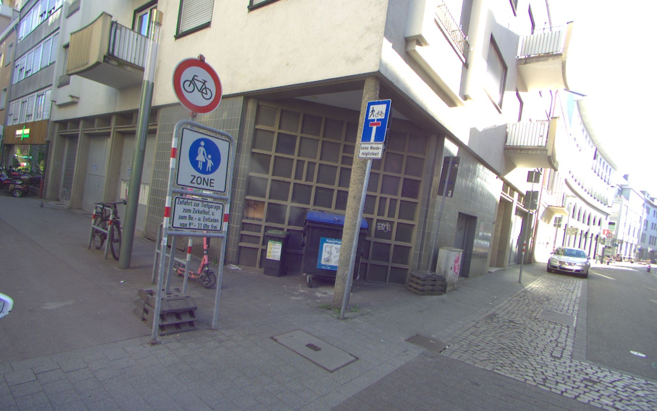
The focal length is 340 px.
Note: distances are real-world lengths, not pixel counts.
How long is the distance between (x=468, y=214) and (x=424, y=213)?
296 centimetres

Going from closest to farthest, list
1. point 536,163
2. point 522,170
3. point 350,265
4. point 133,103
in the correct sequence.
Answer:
1. point 350,265
2. point 133,103
3. point 536,163
4. point 522,170

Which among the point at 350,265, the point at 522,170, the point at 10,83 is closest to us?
the point at 350,265

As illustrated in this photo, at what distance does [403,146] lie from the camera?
782 cm

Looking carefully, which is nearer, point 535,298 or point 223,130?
point 223,130

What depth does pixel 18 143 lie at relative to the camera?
797 inches

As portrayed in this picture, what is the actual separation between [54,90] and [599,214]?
69.1 meters

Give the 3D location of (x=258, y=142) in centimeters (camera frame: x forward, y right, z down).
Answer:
(747, -157, -153)

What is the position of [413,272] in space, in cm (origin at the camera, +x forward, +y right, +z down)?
(761, 189, 126)

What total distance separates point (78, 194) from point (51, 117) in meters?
5.17

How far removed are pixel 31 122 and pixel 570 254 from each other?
31.7m

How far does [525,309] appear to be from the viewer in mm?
7813

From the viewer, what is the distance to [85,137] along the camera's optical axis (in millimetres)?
14189

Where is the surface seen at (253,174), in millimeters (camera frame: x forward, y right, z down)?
(7438, -1697, -852)

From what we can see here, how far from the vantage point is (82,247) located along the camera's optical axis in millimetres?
7317

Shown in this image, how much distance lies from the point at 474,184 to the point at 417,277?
162 inches

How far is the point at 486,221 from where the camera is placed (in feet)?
38.3

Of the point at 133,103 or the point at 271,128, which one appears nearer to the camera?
the point at 271,128

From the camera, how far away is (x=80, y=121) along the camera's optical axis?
14.2m

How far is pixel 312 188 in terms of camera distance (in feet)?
25.0

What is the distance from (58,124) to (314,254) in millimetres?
16857

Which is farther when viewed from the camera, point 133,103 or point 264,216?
point 133,103

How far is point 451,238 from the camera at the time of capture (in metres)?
9.00
